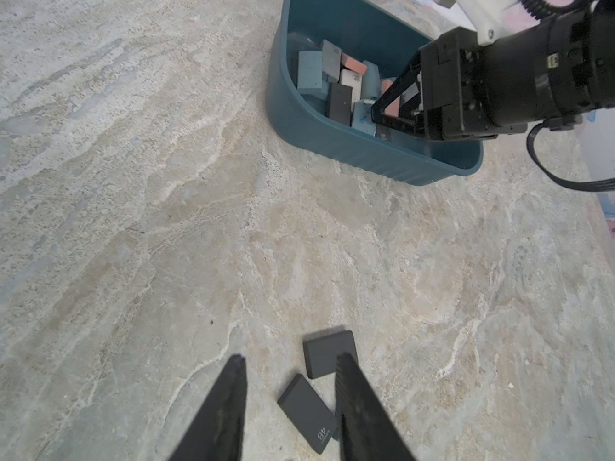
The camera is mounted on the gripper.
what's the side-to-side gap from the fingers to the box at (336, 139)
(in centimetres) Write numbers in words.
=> four centimetres to the right
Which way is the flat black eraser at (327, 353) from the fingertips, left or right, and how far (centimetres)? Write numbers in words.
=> three centimetres to the right
